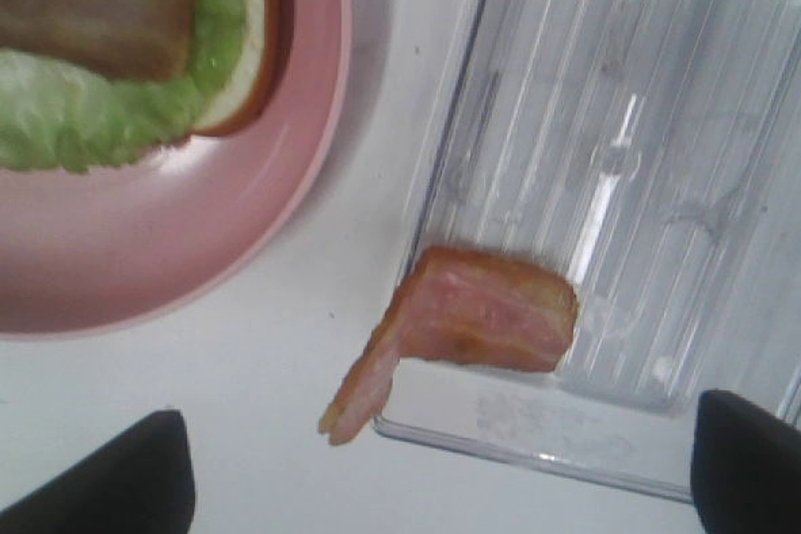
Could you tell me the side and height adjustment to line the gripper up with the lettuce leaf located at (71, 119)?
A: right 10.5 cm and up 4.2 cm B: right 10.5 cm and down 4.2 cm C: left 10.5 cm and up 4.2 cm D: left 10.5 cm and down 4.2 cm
C
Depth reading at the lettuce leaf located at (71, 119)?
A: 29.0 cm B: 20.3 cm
B
